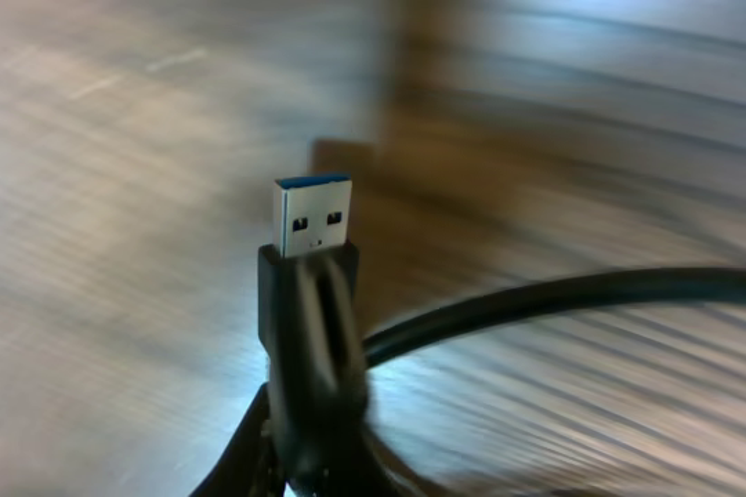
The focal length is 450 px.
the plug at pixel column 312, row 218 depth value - 8 cm
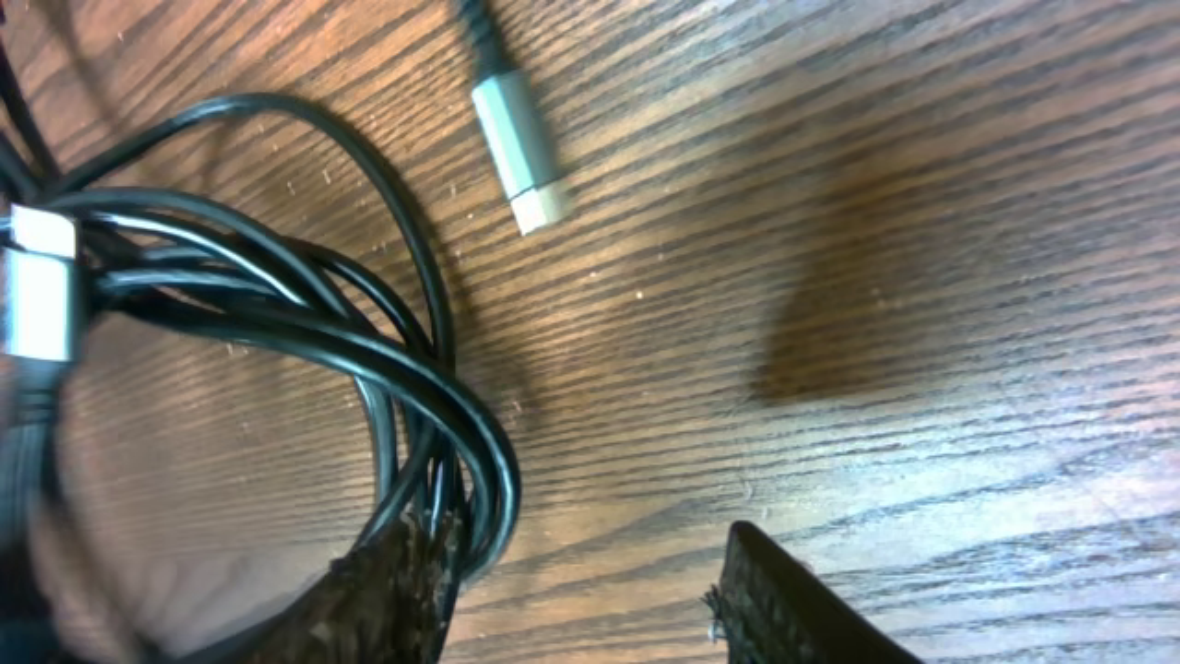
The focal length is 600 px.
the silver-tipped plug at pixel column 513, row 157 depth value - 12 cm
